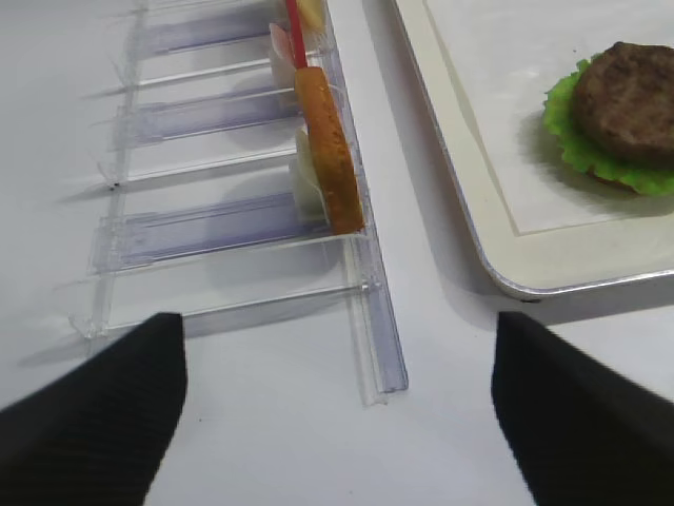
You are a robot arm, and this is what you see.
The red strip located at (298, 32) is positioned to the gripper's left.
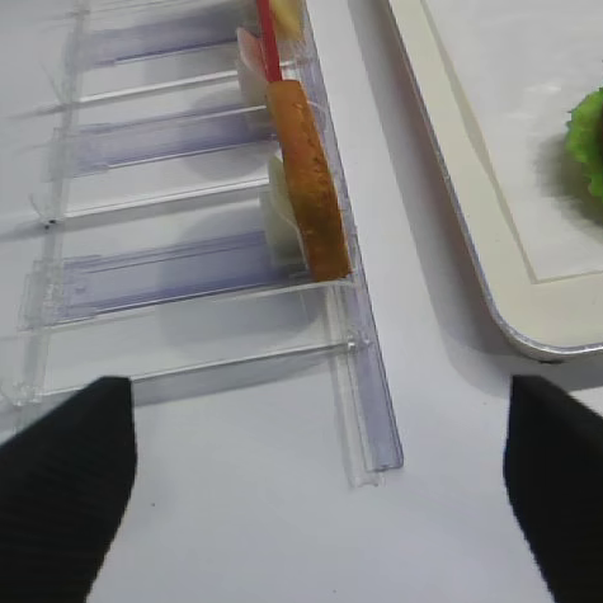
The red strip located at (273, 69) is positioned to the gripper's left.
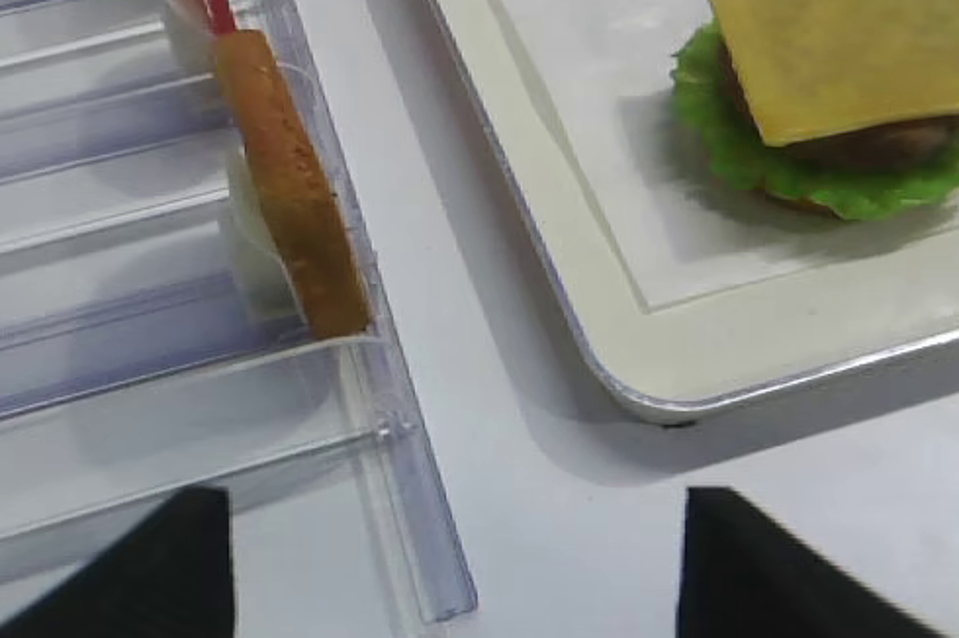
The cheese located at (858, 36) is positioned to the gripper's right.
